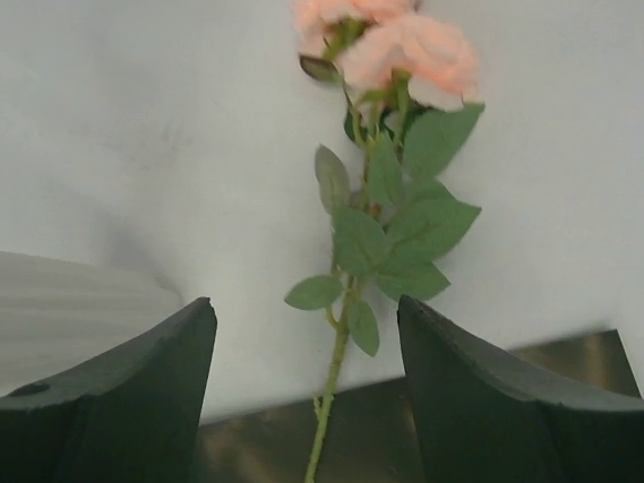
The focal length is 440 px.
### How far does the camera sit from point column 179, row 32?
Roughly 33.2 centimetres from the viewpoint.

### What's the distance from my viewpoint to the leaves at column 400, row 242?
Somewhere near 25.5 centimetres.

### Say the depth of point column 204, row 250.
29.7 centimetres.

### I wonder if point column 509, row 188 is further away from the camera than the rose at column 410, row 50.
yes

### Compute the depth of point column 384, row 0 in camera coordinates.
Its depth is about 24.5 centimetres.

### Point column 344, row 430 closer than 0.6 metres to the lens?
yes

